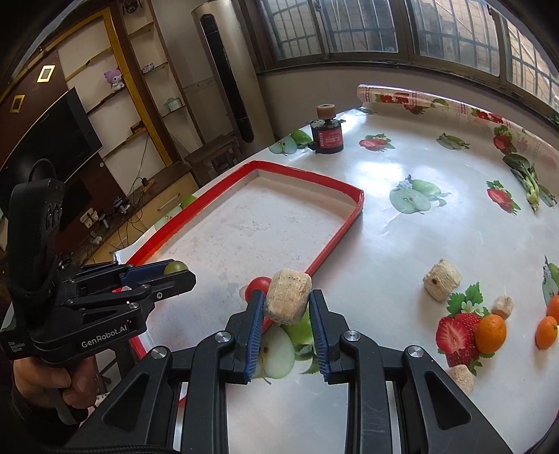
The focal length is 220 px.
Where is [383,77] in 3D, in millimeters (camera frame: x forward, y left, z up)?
(954, -613, 1020)

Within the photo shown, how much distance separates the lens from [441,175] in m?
0.271

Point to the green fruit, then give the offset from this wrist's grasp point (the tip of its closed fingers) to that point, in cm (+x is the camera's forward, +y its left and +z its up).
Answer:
[175,267], offset (4.0, 9.6, 1.3)

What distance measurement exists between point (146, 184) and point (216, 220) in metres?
1.749

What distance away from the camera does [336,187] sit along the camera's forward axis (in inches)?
10.52

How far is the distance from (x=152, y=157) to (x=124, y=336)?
2133 mm

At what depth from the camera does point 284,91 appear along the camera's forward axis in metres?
1.607

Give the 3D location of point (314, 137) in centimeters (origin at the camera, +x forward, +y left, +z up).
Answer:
(36.8, -5.5, 19.3)

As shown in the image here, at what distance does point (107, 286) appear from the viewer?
0.140m

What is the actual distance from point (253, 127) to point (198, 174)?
69.0cm

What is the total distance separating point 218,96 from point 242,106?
0.394 metres

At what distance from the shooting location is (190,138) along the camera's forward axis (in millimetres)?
1772

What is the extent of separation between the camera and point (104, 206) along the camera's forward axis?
1.471 meters

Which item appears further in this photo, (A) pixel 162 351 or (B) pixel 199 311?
(B) pixel 199 311

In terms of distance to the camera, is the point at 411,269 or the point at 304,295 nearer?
the point at 304,295

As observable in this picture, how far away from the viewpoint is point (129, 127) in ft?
4.413

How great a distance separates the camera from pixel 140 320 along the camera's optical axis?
98mm

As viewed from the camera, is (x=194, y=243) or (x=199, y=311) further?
(x=194, y=243)
